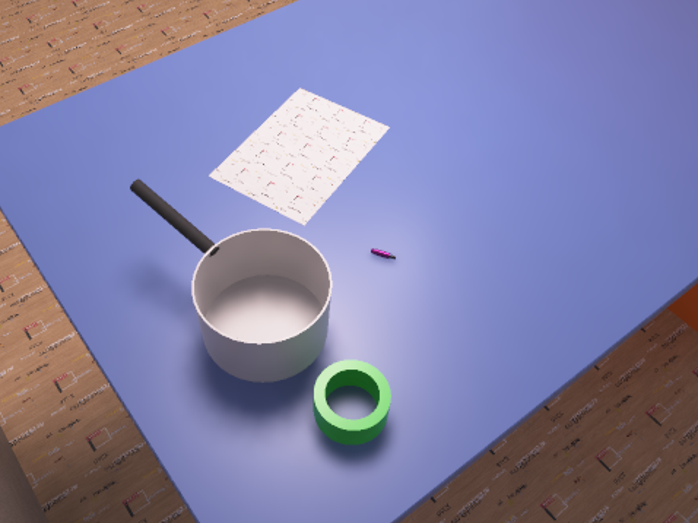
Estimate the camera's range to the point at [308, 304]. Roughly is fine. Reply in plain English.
1.2 metres from the camera.
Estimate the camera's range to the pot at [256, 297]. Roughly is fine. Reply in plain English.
1.2 metres from the camera.
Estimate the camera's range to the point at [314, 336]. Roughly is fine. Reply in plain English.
1.0 metres from the camera.
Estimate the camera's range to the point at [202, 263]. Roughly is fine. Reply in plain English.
1.1 metres from the camera.
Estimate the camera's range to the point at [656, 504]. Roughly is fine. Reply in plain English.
2.0 metres from the camera.
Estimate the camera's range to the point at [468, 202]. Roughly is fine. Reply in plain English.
1.3 metres from the camera.
